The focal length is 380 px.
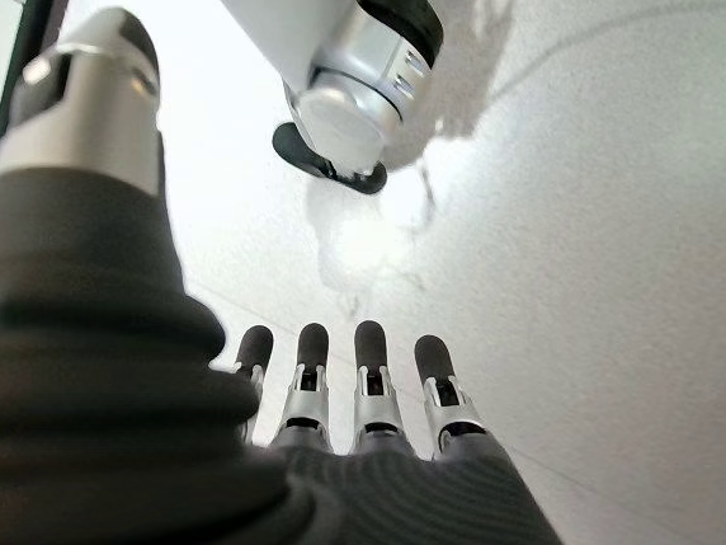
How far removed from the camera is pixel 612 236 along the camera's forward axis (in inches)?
16.47

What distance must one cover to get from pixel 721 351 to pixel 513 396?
219 mm

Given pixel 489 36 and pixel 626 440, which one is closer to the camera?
pixel 489 36

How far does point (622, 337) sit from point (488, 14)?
14.15 inches

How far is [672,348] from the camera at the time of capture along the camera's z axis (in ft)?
1.455

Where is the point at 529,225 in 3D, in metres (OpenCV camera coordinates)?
(0.173, -0.049, 0.419)

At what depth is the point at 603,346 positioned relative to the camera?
449mm

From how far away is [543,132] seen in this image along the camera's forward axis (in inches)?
15.62

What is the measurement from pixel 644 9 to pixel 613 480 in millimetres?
513

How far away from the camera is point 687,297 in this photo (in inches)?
16.88

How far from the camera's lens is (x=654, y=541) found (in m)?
0.509

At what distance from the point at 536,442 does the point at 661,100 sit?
1.276ft

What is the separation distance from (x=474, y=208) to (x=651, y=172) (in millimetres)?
167

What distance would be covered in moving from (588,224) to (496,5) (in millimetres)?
228

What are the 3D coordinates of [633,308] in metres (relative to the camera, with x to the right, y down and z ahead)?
(0.288, 0.039, 0.435)

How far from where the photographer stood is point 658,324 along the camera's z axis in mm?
438

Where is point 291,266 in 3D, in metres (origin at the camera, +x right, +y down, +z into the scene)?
(-0.083, -0.007, 0.429)

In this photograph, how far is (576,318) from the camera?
44.4 centimetres

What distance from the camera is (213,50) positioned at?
1.240ft
